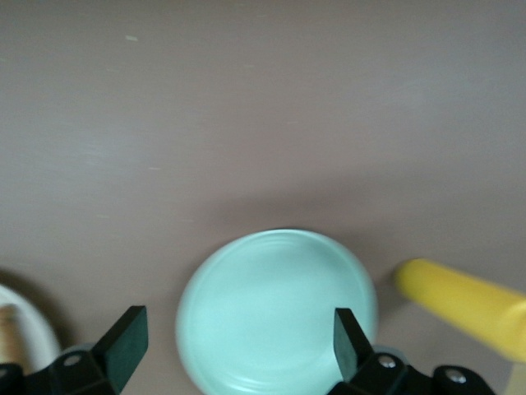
1. On which side, left or right, of the fingers is the mint-green plate at (274, 309)?
Right.
2. How far does the yellow squeeze bottle at (464, 305) sit to either side of the jaws?
Right: 18.0 centimetres.
3. Moving forward 20 centimetres along where it's aimed, does the hand stay short of the yellow squeeze bottle at (464, 305)? True or false?
False.
